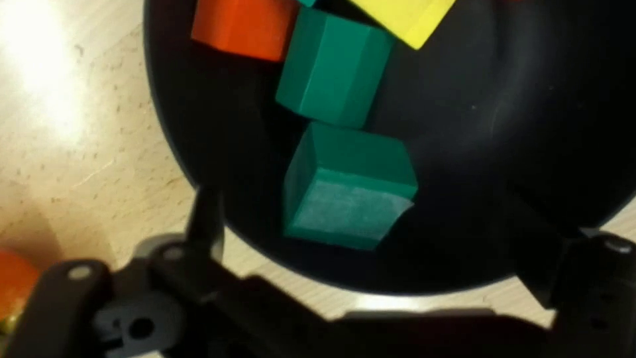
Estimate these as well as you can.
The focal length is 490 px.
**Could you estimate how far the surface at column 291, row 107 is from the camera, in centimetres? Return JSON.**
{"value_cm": 19.3}

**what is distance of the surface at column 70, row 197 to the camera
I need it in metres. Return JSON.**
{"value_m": 0.246}

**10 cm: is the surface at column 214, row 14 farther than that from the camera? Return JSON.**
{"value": true}

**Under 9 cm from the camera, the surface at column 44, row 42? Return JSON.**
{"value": false}

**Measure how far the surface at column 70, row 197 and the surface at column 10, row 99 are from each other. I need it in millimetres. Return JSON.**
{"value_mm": 56}

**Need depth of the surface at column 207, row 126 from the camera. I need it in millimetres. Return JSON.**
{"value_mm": 190}

